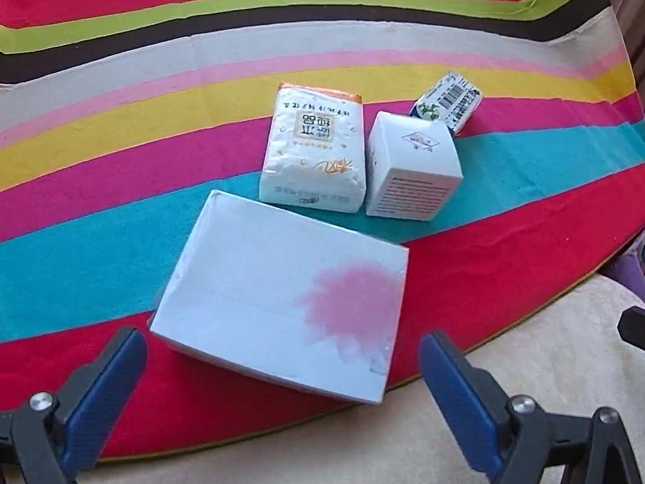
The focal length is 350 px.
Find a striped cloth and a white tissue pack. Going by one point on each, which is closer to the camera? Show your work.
Striped cloth: pixel (83, 69), depth ≈ 23.7 cm
White tissue pack: pixel (314, 148), depth ≈ 16.7 cm
Compare the depths: 16.7 < 23.7
Answer: white tissue pack
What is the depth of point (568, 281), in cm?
17.0
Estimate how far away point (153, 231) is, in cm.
17.0
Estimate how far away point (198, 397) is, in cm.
13.4
